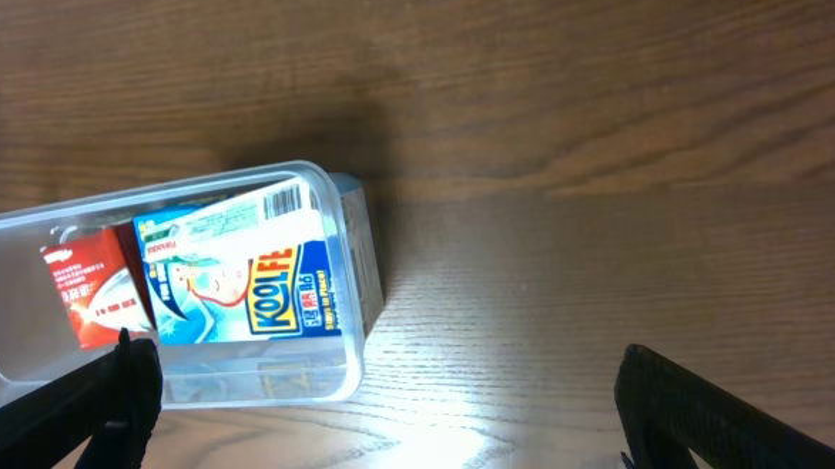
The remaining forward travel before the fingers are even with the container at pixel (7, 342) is 20.9 cm.
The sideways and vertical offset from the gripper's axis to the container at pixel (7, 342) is 29.9 cm left and 17.2 cm down.
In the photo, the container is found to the left of the gripper.
